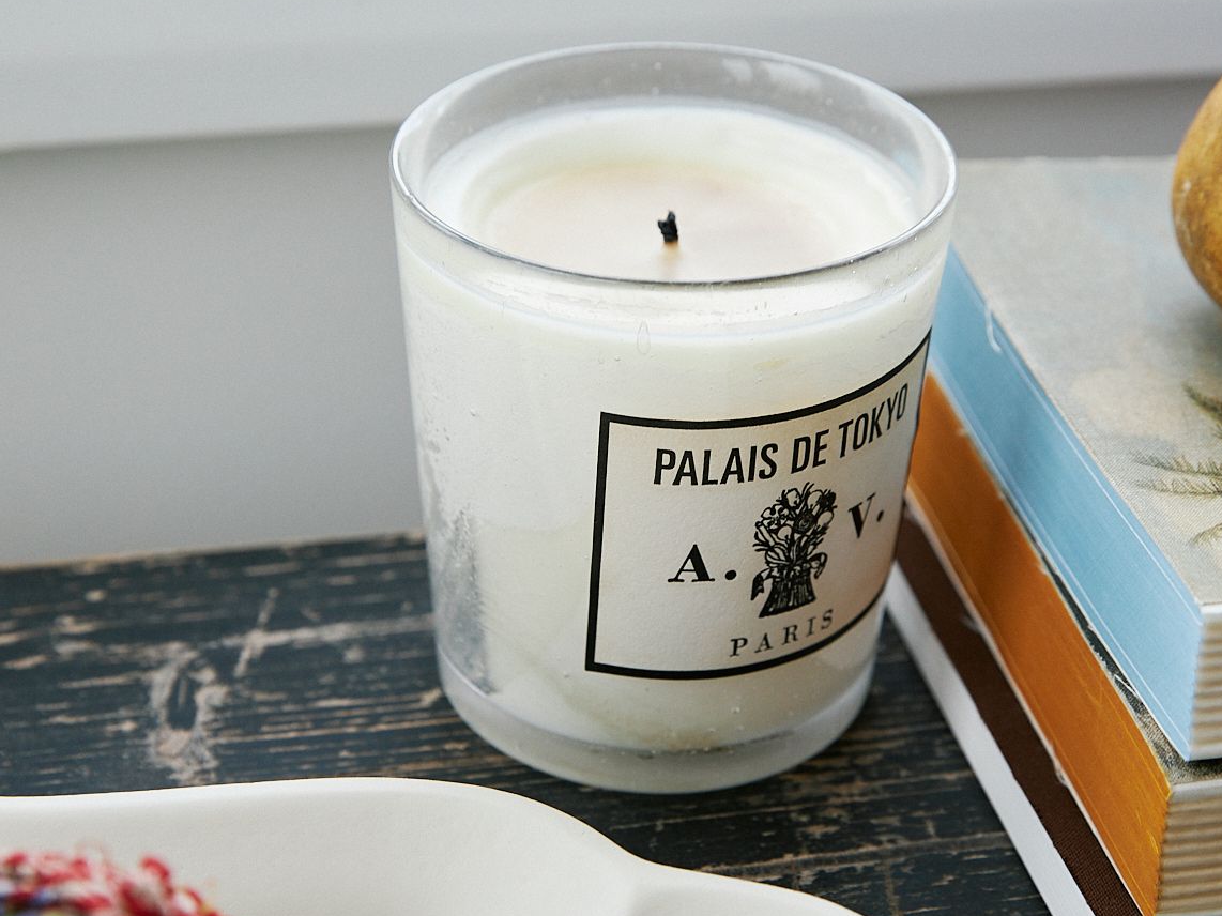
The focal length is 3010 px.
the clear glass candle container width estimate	2.9 inches.
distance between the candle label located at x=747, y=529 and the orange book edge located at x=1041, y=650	2.1 inches.
